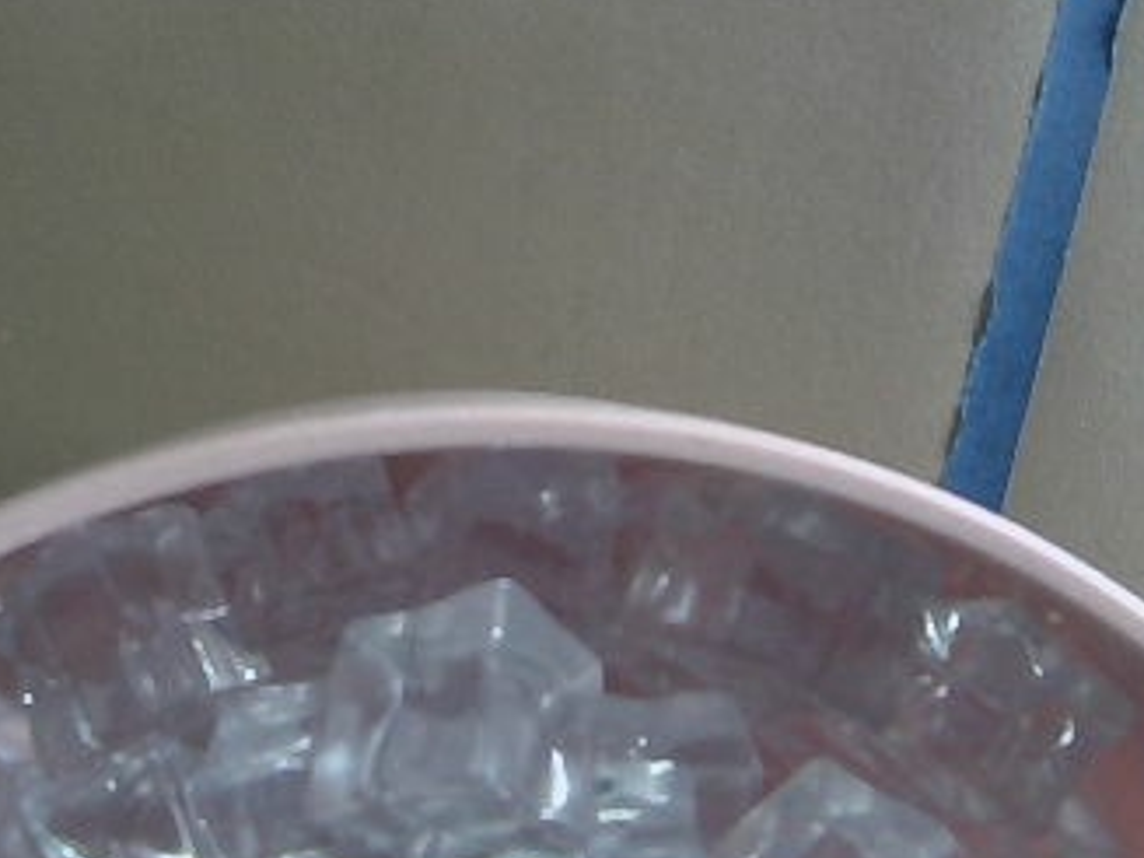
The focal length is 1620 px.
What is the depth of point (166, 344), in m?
0.233
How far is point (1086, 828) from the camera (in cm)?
18.5
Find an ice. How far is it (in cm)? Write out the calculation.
Pixel: (453, 695)
Edges: (331, 675), (553, 760)
Apparent size = sqrt((553 - 331)^2 + (760 - 675)^2) = 238 px
True size: about 2.6 cm
Depth = focal length * true size / apparent size = 1620 * 2.6 / 238 = 17.7 cm
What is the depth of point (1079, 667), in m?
0.165
